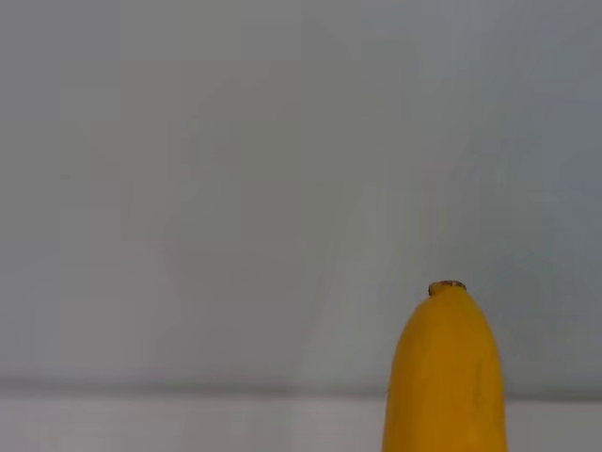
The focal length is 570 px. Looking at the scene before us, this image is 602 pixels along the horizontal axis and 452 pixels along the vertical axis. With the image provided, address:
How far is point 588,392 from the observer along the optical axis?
1.550ft

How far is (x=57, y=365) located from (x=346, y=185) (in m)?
0.25

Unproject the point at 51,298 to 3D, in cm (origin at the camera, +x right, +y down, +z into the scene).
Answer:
(-16.0, 4.7, 38.1)

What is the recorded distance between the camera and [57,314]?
0.39 m

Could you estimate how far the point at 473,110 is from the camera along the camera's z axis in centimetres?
32.9

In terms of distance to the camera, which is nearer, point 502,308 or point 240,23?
point 240,23

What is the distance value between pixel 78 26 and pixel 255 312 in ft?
0.69

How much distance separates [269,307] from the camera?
39.6cm

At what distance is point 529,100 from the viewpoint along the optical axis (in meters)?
0.33

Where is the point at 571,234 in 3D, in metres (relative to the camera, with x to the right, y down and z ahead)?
(0.186, 0.004, 0.388)

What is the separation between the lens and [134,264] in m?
0.37

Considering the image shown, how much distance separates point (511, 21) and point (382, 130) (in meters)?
0.09

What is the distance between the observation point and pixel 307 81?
309 millimetres

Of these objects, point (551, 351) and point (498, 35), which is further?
point (551, 351)

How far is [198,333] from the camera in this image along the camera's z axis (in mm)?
407

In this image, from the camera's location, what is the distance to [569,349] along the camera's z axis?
443mm

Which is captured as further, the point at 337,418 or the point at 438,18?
the point at 337,418

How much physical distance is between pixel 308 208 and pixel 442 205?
8.4 cm

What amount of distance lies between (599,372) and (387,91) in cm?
30.3

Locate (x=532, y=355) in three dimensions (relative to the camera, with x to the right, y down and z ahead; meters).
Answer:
(0.184, 0.098, 0.447)

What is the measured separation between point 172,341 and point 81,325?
0.204 feet
